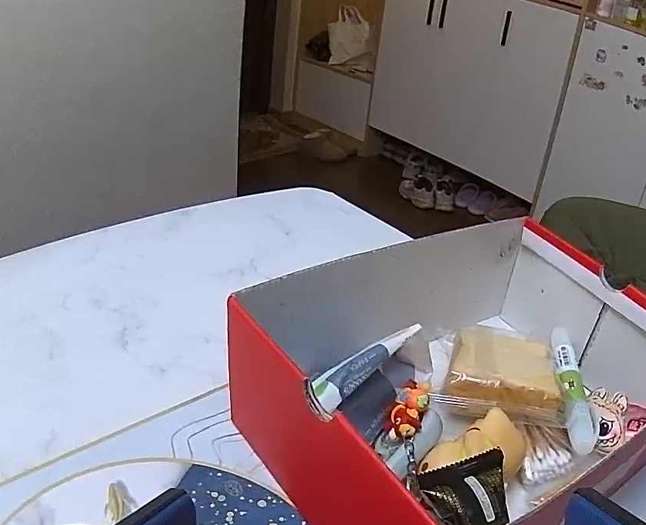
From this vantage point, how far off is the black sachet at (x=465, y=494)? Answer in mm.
295 mm
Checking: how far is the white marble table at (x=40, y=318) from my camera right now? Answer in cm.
48 cm
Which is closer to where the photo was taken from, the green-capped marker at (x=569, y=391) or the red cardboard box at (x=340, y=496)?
the red cardboard box
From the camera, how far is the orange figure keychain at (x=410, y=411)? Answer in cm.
35 cm
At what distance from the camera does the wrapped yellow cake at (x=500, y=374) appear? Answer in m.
0.38 m
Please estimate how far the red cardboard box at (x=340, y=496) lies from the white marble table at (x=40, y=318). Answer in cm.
34 cm
